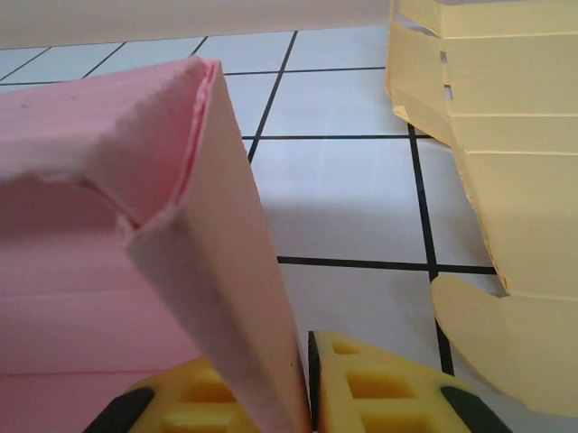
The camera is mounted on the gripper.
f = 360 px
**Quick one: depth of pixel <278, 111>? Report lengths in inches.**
10.2 in

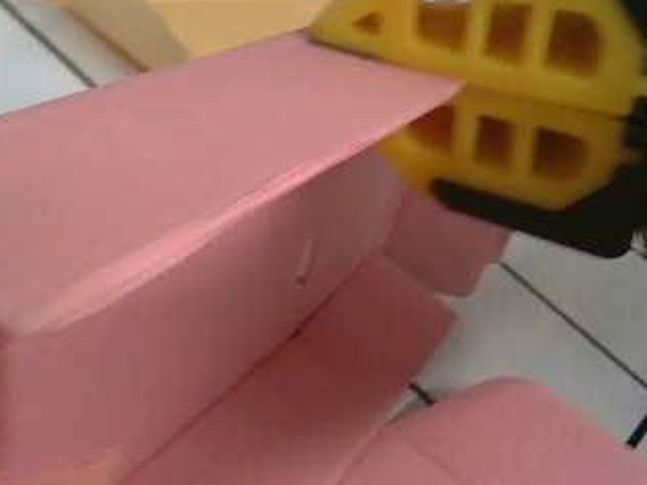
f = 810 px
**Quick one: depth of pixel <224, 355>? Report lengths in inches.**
8.1 in

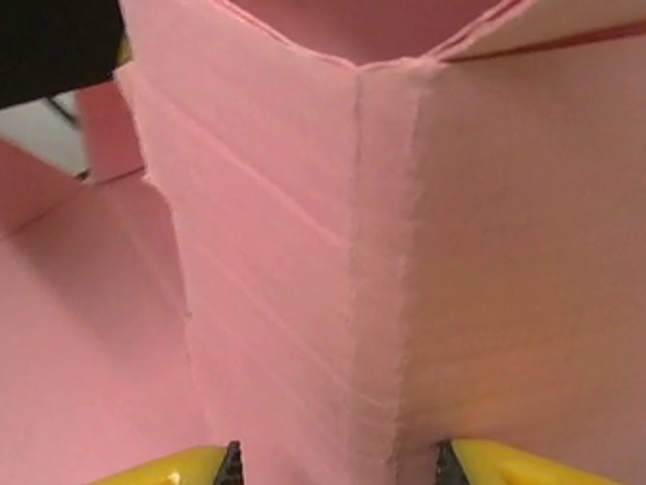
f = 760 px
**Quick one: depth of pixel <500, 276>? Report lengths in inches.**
3.2 in

